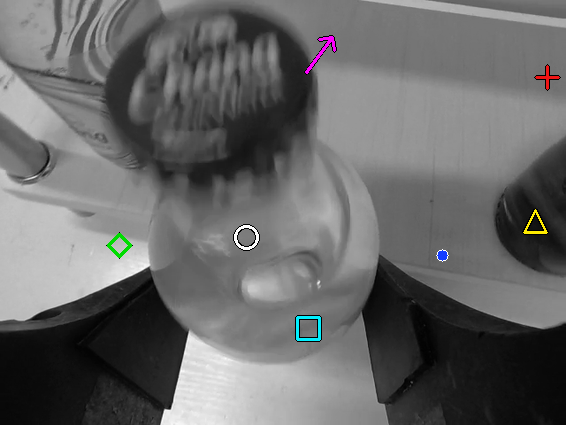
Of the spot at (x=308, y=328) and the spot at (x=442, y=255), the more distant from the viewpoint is the spot at (x=442, y=255).
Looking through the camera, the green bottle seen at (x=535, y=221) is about 16.9 cm away.
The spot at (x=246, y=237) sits 9.3 cm from the camera.
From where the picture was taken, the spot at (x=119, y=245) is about 25.7 cm away.
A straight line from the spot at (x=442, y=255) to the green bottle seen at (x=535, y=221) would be 4.7 cm long.
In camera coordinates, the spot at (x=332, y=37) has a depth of 24.7 cm.
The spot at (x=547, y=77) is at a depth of 23.4 cm.
